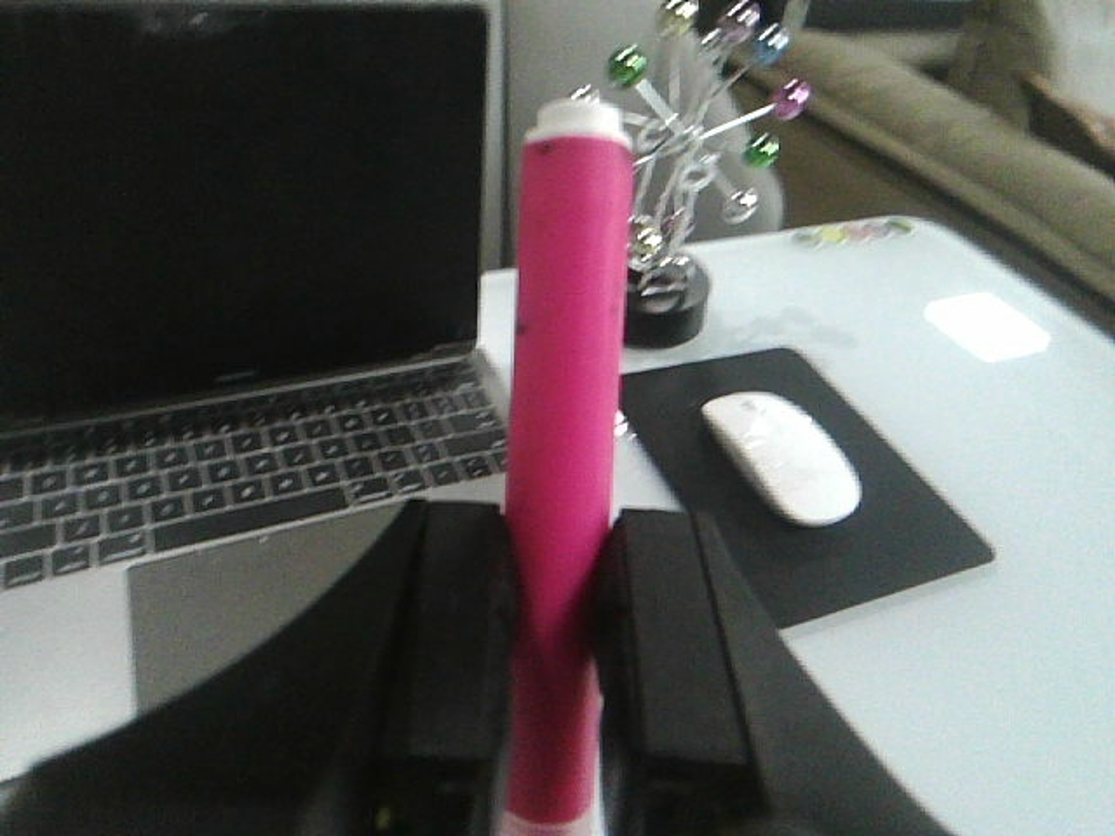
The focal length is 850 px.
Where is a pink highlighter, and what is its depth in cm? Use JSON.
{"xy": [579, 178], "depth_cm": 10.2}
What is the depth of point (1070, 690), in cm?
42.9
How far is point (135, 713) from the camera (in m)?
0.35
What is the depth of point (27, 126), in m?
0.41
